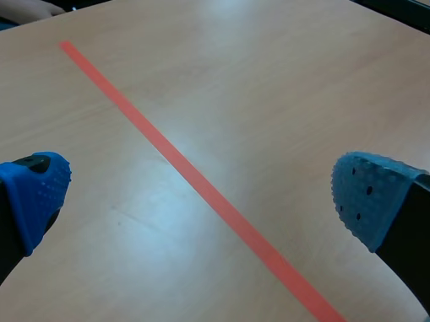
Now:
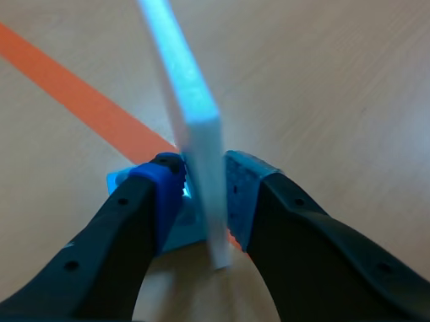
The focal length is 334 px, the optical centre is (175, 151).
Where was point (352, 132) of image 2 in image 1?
[258, 164]
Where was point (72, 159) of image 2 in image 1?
[146, 152]
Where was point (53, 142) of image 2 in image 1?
[139, 143]
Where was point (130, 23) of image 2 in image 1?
[177, 97]
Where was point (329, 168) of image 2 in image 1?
[246, 174]
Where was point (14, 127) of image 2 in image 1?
[122, 134]
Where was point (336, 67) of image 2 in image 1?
[261, 138]
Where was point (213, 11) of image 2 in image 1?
[216, 100]
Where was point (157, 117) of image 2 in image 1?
[183, 142]
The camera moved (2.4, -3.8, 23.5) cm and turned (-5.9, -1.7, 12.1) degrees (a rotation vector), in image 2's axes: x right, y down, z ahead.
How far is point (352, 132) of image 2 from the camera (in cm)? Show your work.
Match in image 1: (258, 164)
Lens distortion: small
Corrected for the turn = (258, 164) rotated by (5.9, 1.7, -12.1) degrees = (266, 111)
Parallax in x = 266 - 352 = -86 px
Pixels from centre = 266 - 175 = 91 px
Depth = (focal length × move right - pixels from centre × move ahead) / parallax = (334 × 2.4 - 91 × 23.5) / (-86) = (801.6 - 2138.5) / (-86) = -1336.9 / (-86) = 15.5 cm
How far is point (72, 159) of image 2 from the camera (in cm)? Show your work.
Match in image 1: (146, 152)
Lens distortion: small
Corrected for the turn = (146, 152) rotated by (5.9, 1.7, -12.1) degrees = (153, 123)
Parallax in x = 153 - 72 = 81 px
Pixels from centre = 153 - 175 = -22 px
Depth = (focal length × move right - pixels from centre × move ahead) / parallax = (334 × 2.4 - (-22) × 23.5) / 81 = (801.6 - (-517)) / 81 = 1318.6 / 81 = 16.3 cm
